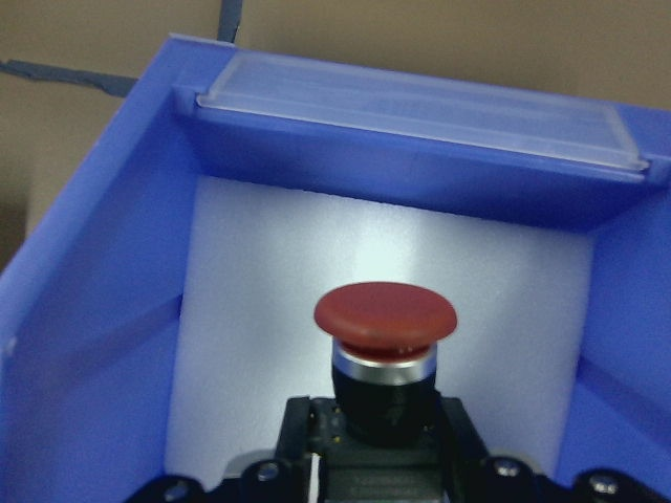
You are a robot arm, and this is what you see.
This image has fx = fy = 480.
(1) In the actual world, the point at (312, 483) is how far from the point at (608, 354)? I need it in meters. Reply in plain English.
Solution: Straight-line distance, the point at (312, 483) to the point at (608, 354): 0.122 m.
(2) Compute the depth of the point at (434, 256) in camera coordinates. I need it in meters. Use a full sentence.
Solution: From the viewpoint of this photo, the point at (434, 256) is 0.209 m away.
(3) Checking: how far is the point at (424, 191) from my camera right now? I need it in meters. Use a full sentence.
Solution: The camera is separated from the point at (424, 191) by 0.195 m.
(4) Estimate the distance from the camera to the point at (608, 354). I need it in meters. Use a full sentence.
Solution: From the lens, the point at (608, 354) is about 0.188 m away.
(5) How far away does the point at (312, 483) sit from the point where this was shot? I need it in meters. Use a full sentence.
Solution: Measured from the camera, the point at (312, 483) is 0.161 m away.
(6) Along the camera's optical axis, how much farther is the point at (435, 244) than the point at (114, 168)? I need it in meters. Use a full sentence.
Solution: In this image, the point at (435, 244) is behind the point at (114, 168) by roughly 0.069 m.
